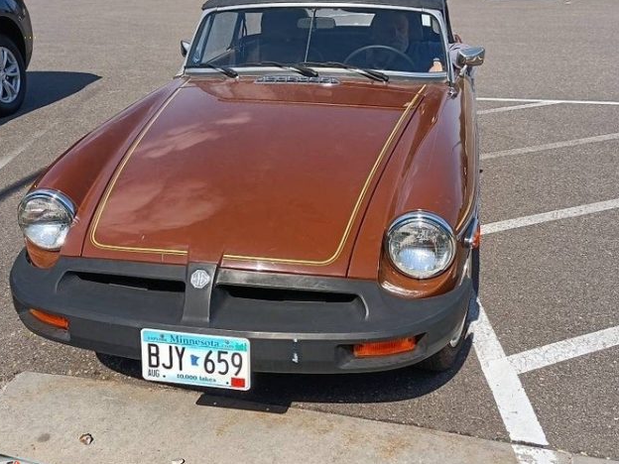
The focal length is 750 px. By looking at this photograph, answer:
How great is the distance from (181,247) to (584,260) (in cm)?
241

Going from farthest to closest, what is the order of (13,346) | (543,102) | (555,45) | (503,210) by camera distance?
1. (555,45)
2. (543,102)
3. (503,210)
4. (13,346)

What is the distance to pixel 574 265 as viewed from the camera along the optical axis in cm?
406

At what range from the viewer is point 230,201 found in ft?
9.44

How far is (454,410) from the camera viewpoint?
2907 mm

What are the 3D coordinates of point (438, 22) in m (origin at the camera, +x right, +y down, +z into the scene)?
(0.75, -1.21, 4.29)

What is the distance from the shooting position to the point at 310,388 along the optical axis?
3.04 metres

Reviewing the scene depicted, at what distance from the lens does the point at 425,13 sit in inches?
168

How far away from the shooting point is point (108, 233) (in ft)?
9.28

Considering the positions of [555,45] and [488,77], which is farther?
[555,45]

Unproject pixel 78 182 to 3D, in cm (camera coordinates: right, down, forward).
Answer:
(-95, -20, 309)

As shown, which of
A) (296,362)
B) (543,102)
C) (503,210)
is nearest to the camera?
(296,362)

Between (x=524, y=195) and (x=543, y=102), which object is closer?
(x=524, y=195)

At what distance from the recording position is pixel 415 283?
8.75ft

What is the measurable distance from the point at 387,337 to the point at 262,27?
2.36m

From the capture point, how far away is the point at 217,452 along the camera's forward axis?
2677 millimetres

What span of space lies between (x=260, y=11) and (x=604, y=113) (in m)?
4.29

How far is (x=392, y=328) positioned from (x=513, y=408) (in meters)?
0.70

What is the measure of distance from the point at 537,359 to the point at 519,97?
534cm

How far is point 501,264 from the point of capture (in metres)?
4.09

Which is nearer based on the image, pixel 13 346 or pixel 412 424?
pixel 412 424

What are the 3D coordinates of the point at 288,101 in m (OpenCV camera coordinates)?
(-0.11, -0.65, 3.70)

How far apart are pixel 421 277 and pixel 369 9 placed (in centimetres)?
212
